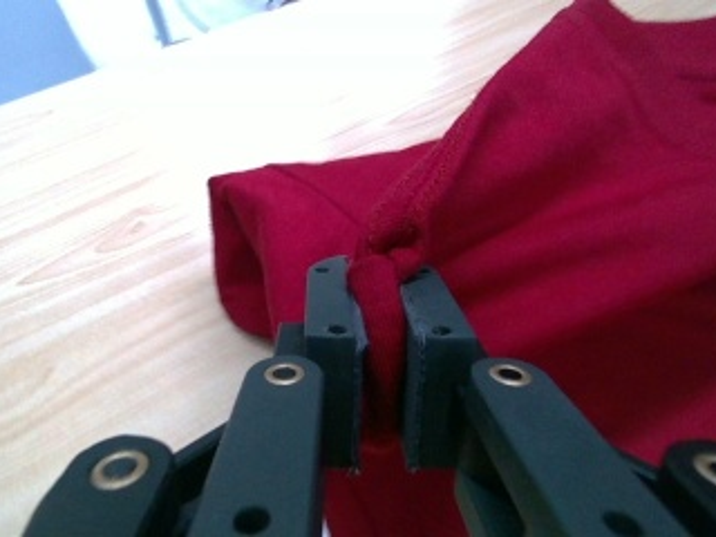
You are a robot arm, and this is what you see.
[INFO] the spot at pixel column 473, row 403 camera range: 2.8 inches
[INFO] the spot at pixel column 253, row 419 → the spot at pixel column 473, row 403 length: 1.2 inches
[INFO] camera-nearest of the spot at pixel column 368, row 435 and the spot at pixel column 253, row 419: the spot at pixel column 253, row 419
